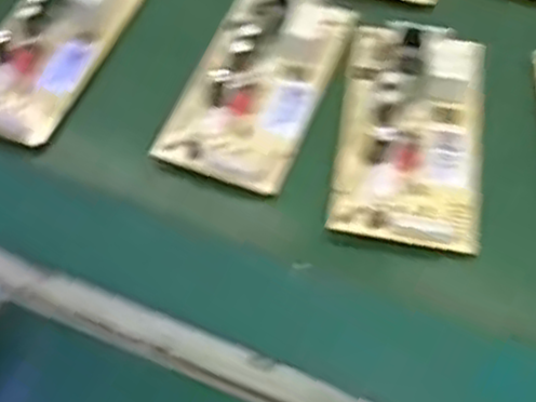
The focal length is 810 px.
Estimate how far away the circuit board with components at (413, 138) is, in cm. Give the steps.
Edges: (404, 22), (404, 244)
Real size ≈ 9.4 cm
Size in pixels = 244 − 22 = 222 px
Distance from the camera = focal length × real size / size in pixels = 810 × 9.4 / 222 = 34.3 cm
